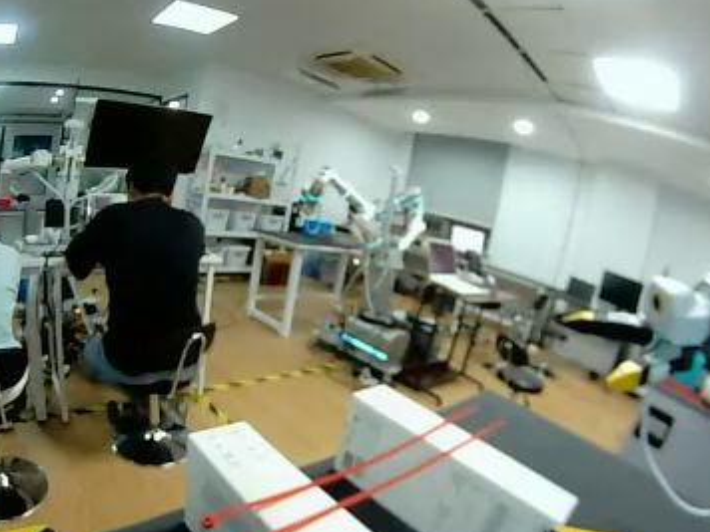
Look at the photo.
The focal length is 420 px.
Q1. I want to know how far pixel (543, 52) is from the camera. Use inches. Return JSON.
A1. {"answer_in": 104.7}

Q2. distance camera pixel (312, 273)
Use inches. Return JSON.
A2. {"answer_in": 230.8}

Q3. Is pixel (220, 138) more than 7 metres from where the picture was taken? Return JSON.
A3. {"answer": false}

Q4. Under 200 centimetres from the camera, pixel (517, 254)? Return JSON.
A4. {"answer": false}

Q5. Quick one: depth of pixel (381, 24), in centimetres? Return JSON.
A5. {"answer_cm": 294.1}

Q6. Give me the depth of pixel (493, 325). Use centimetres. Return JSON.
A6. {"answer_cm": 506.6}

